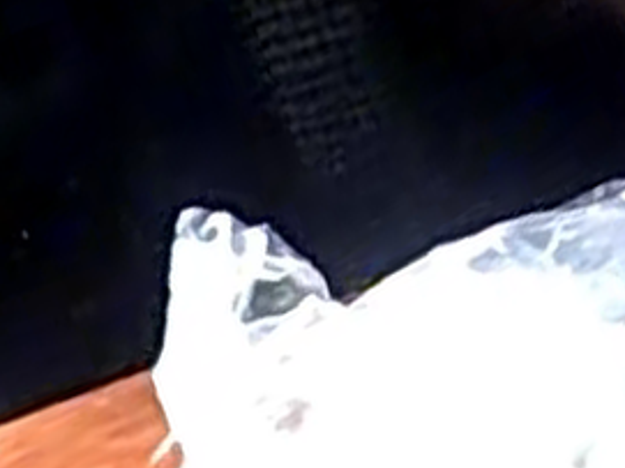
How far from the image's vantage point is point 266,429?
1.864 ft

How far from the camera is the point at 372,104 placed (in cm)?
75.8

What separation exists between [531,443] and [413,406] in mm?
43

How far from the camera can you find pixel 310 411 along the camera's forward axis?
1.887 feet

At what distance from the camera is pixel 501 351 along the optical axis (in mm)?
568

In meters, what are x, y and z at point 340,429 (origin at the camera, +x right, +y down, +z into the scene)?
(0.009, 0.065, 0.573)

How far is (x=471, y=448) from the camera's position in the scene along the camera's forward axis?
55.7 centimetres

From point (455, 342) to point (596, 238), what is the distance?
0.065 metres

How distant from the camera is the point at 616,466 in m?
0.533

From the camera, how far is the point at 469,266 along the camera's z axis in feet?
1.908

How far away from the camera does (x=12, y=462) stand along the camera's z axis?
71.1 cm

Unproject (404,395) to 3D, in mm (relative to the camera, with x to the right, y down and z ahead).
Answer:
(30, 53, 571)

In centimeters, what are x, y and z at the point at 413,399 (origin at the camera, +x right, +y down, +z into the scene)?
(3.3, 5.5, 57.1)

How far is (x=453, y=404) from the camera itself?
0.566 metres

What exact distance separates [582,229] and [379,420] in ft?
0.307
